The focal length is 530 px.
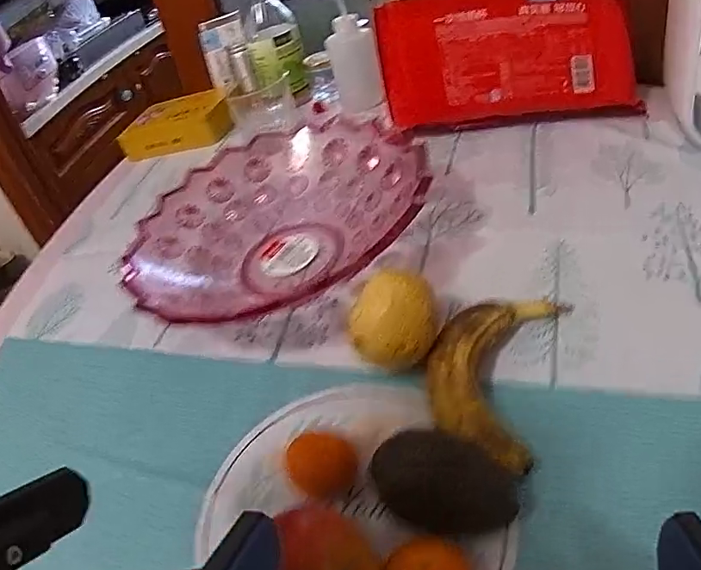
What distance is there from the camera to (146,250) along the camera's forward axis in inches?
18.15

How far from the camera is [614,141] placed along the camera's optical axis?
1.679 feet

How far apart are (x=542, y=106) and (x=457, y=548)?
470mm

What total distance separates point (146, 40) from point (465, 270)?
1.762 metres

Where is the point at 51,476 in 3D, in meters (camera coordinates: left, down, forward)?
(0.089, 0.049, 0.127)

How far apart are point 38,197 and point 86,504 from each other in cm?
146.0

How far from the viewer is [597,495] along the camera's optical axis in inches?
10.31

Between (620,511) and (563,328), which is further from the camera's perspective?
(563,328)

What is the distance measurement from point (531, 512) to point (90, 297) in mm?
502

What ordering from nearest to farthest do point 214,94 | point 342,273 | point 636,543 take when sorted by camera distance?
point 636,543 → point 342,273 → point 214,94

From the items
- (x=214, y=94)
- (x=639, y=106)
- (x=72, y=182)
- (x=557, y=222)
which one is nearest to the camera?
(x=557, y=222)

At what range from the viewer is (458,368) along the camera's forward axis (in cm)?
31.7

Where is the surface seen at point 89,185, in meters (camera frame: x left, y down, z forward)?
(0.857, -0.344, 1.544)

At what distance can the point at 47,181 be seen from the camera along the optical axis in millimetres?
1330

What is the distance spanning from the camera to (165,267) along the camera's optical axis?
1.509ft

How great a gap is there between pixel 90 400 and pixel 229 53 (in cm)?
53.7

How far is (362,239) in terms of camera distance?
454 mm

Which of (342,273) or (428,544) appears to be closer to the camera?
(428,544)

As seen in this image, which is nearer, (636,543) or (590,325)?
(636,543)

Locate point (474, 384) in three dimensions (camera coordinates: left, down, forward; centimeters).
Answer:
(-7.6, 6.1, 31.2)

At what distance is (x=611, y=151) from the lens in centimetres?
49.9

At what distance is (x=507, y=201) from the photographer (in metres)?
0.470

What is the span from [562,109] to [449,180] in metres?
0.168
